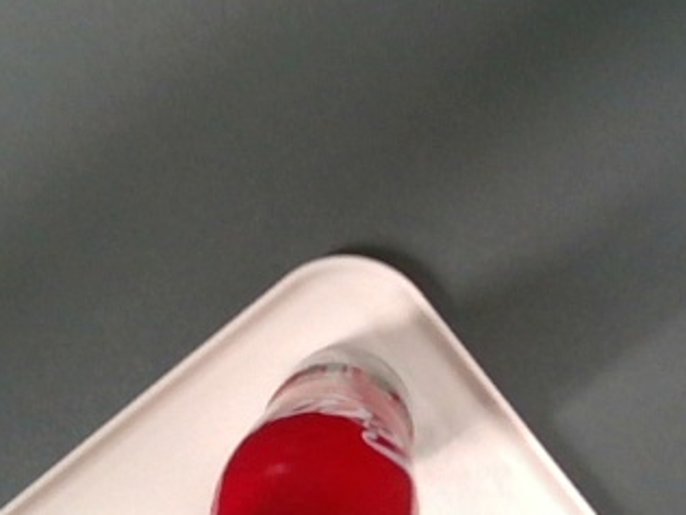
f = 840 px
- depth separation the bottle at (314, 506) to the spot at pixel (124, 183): 14.8 cm.
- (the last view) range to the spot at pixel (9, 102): 31.3 cm.
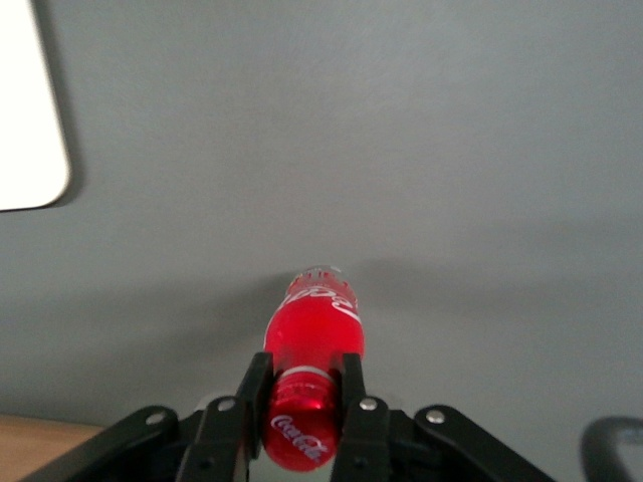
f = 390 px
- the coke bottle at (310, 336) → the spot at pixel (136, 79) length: 30.7 cm.
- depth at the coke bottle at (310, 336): 15.8 cm.
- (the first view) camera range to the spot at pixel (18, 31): 31.2 cm.
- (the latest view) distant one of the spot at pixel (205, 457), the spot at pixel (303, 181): The spot at pixel (303, 181).
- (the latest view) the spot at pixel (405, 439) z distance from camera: 9.9 cm.
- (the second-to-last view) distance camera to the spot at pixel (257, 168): 30.6 cm.
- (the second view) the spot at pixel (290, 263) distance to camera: 39.2 cm.
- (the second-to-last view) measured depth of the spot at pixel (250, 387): 30.6 cm.
